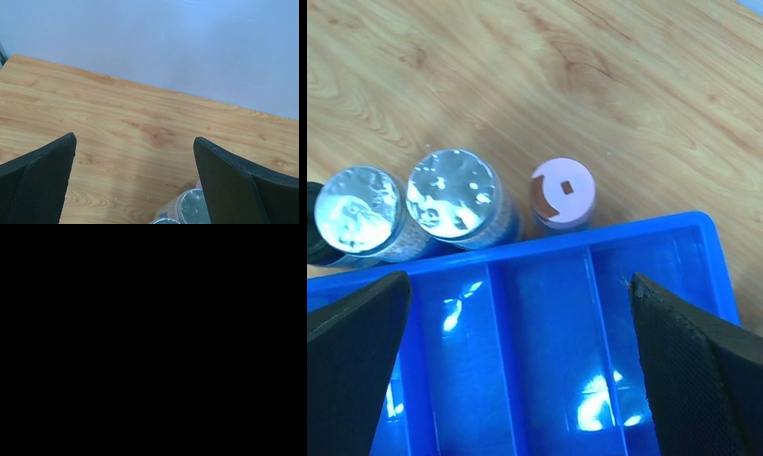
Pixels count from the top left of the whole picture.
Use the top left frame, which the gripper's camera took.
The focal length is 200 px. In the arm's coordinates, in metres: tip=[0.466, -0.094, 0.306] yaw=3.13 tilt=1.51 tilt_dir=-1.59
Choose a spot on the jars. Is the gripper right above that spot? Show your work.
Jars: at (195, 207)
Going straight down, the gripper lands at: (112, 213)
Offset right in the image ~ 0.100 m
Offset up in the image ~ -0.016 m, ignoring height (the point only appears above the landing spot because of the viewpoint)
Image right, in the arm's axes = (cos(yaw), sin(yaw)) = (cos(3.13), sin(3.13)) = (-1.000, 0.012)
Image up, in the arm's axes = (-sin(yaw), cos(yaw)) = (-0.012, -1.000)
Move = offset right * image right + offset up * image up = 0.100 * (-1.000, 0.012) + (-0.016) * (-0.012, -1.000) = (-0.100, 0.017) m
Target = tip + move = (0.466, -0.094) + (-0.100, 0.017) = (0.366, -0.077) m
Distance to move = sqrt((-0.100)**2 + 0.017**2) = 0.101 m
Lined up (within 0.02 m)? 0.101 >= 0.02, so no
